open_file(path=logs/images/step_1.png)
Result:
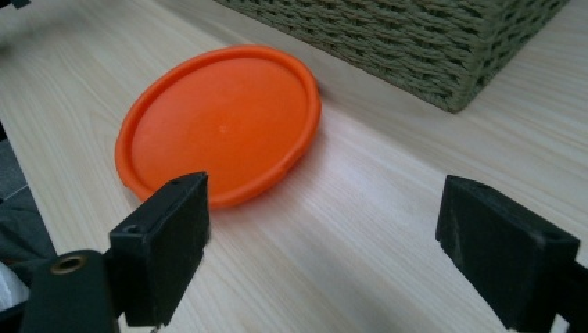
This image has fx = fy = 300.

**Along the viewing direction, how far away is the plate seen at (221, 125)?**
22.8 cm.

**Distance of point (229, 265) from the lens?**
17.4 cm.

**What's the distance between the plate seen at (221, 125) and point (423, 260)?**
16.2 cm.

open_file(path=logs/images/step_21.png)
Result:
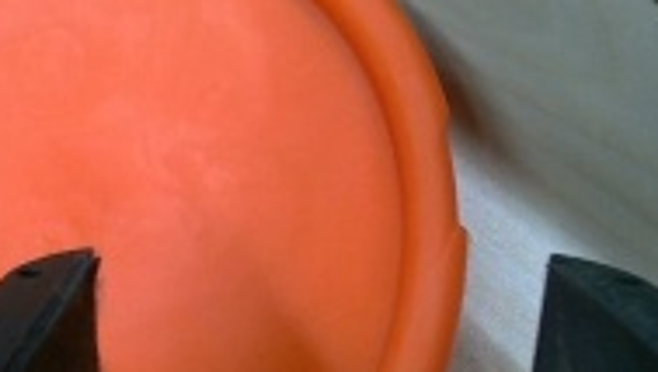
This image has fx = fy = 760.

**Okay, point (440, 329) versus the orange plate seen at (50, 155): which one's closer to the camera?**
Point (440, 329).

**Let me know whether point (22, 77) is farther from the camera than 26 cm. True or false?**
False.

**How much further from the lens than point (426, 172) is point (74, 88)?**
2.6 cm.

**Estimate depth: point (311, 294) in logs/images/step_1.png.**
15.7 cm.

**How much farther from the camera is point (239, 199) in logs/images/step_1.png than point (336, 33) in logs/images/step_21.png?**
4.3 cm.

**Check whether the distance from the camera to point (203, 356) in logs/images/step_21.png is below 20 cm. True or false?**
True.

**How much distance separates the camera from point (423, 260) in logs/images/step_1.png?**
15.6 cm.

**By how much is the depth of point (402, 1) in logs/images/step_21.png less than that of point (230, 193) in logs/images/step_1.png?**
2.4 cm.

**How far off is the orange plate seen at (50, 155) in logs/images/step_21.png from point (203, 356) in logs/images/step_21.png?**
5.0 cm.

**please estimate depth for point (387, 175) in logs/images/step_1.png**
18.6 cm.

